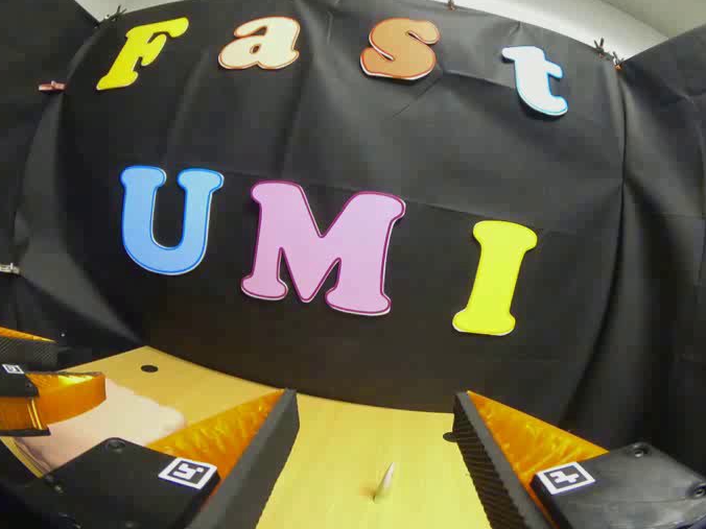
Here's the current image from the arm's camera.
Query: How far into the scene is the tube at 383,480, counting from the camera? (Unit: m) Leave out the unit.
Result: 0.42
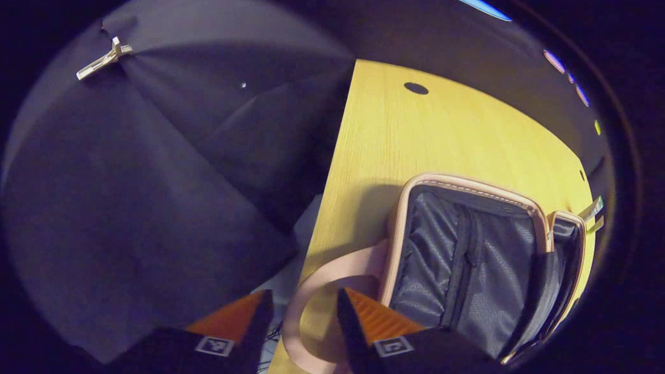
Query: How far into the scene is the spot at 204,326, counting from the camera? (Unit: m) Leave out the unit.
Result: 0.06
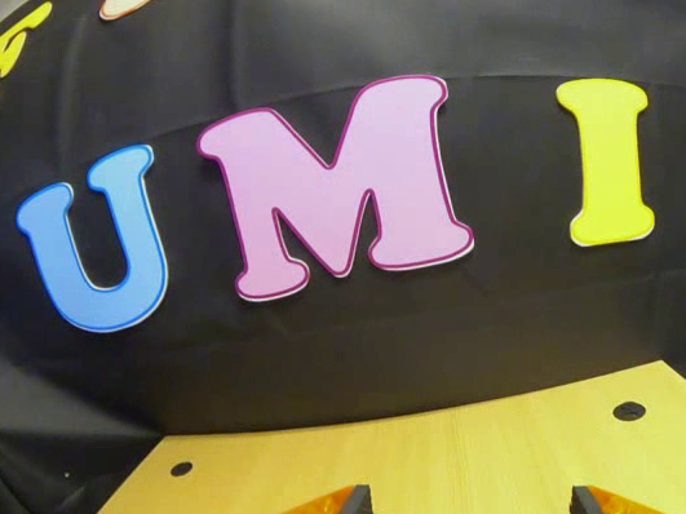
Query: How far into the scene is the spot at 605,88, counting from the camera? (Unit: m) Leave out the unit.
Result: 0.49
